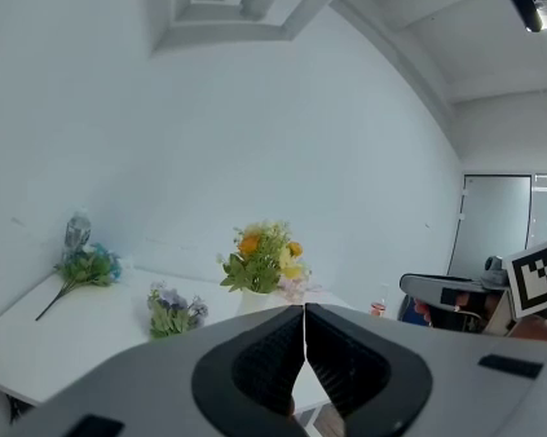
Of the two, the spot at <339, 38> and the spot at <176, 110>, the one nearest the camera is the spot at <176, 110>.
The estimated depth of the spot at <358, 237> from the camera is 115.4cm.
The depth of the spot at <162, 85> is 63.6cm.
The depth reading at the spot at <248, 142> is 81.0cm.
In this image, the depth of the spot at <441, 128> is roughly 160.2cm.
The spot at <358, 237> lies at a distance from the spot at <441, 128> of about 183.0cm.
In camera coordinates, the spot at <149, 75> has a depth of 60.6cm.
